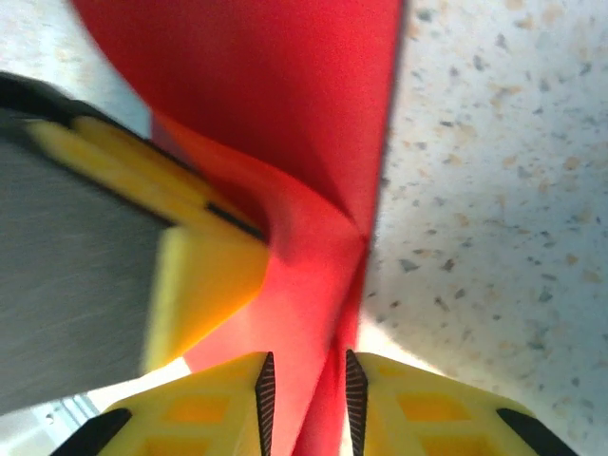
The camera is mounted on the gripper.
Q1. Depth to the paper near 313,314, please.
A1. The paper near 313,314 sits about 112 millimeters away.

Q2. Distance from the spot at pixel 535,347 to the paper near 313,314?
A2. Estimated: 57 millimeters.

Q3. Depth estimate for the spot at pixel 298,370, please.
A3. 124 millimeters from the camera.

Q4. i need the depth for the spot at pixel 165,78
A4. About 123 millimeters.

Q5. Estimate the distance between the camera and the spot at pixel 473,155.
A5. It's 76 millimeters away.

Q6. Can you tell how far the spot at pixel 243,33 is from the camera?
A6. Looks like 100 millimeters.

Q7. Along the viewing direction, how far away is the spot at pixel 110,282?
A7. I'd say 71 millimeters.

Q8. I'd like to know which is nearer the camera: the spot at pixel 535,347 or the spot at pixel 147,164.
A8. The spot at pixel 535,347 is nearer.

